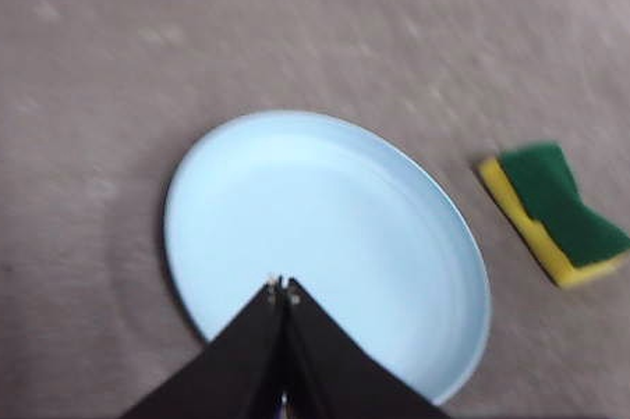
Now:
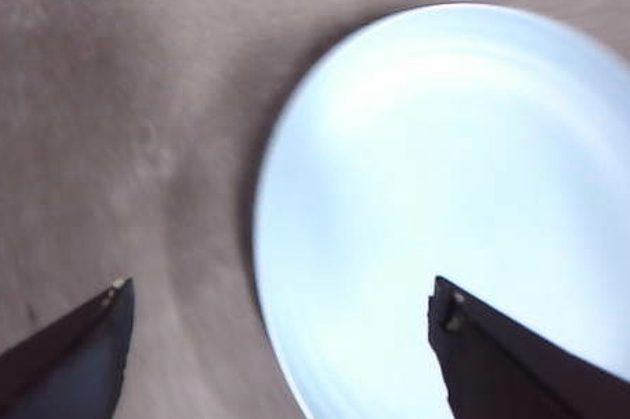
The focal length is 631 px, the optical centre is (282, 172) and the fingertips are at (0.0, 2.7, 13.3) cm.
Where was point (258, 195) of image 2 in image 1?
[168, 211]
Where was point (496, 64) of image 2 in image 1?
[330, 152]
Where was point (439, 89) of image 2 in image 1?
[292, 164]
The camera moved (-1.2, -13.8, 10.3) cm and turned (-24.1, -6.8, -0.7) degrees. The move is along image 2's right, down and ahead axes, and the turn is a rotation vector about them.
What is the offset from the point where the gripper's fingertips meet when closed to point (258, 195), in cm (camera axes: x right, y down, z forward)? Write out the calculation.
Match in image 1: (168, 211)
Lens distortion: small
Corrected for the turn = (168, 211) rotated by (24.1, 6.8, 0.7) degrees = (241, -65)
Disparity in y = -65 − 195 = -260 px
Pixels from centre = -65 − 172 = -237 px
Depth = (focal length × move down − pixels from centre × move ahead) ÷ disparity = (631 × (-13.8) − (-237) × 10.3) ÷ (-260) = (-8707.8 − (-2441.1)) ÷ (-260) = -6266.7 ÷ (-260) = 24.1 cm
Right of the camera = (x − centre x) × depth ÷ focal length = (258 − 282) × 24.1 ÷ 631 = -0.9 cm
Down from the camera = (y − centre y) × depth ÷ focal length = (195 − 172) × 24.1 ÷ 631 = 0.9 cm
From the fingertips = (right, down, depth) − fingertips = (-0.9, 0.9, 24.1) − (0.0, 2.7, 13.3) = (-0.9, -1.8, 10.8) cm
Would closing now pinch that exact spot? no
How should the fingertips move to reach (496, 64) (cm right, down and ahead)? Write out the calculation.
Match in image 1: (330, 152)
Lens distortion: small
Corrected for the turn = (330, 152) rotated by (24.1, 6.8, 0.7) degrees = (419, -137)
Disparity in y = -137 − 64 = -201 px
Pixels from centre = -137 − 172 = -309 px
Depth = (focal length × move down − pixels from centre × move ahead) ÷ disparity = (631 × (-13.8) − (-309) × 10.3) ÷ (-201) = (-8707.8 − (-3182.7)) ÷ (-201) = -5525.1 ÷ (-201) = 27.5 cm
Right of the camera = (x − centre x) × depth ÷ focal length = (496 − 282) × 27.5 ÷ 631 = 9.3 cm
Down from the camera = (y − centre y) × depth ÷ focal length = (64 − 172) × 27.5 ÷ 631 = -4.7 cm
From the fingertips = (right, down, depth) − fingertips = (9.3, -4.7, 27.5) − (0.0, 2.7, 13.3) = (9.3, -7.4, 14.2) cm
Would closing now pinch that exact spot? no
